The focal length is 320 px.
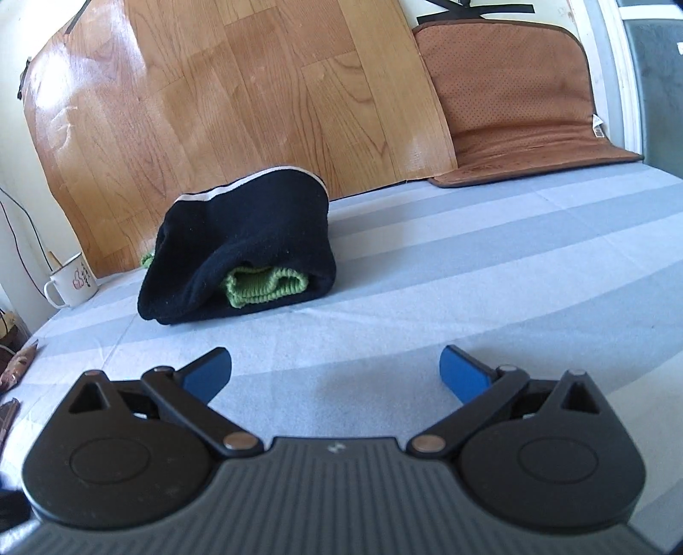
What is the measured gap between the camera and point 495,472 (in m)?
0.045

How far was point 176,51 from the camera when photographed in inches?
13.85

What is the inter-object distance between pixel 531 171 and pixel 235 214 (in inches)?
15.43

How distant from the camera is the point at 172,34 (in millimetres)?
338

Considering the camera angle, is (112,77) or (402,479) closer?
(402,479)

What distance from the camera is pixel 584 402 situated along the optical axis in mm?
64

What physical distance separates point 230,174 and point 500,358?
0.425m

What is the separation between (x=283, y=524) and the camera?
0.124 ft

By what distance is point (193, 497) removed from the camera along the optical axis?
0.133 ft

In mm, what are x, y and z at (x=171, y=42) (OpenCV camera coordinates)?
(-260, -372, 344)

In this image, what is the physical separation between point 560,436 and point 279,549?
6.0 centimetres

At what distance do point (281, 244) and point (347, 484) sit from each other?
20.3 centimetres

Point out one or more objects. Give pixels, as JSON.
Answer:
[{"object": "glossy wood-grain sheet", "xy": [239, 90]}, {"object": "fuzzy navy knit garment", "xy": [243, 251]}]

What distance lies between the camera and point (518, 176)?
384 millimetres

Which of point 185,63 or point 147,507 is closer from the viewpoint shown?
point 147,507

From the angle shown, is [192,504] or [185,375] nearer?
[192,504]

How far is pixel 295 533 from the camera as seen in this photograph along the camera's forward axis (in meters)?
0.036

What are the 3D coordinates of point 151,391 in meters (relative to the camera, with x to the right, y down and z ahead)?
(-0.051, 0.031, 0.073)
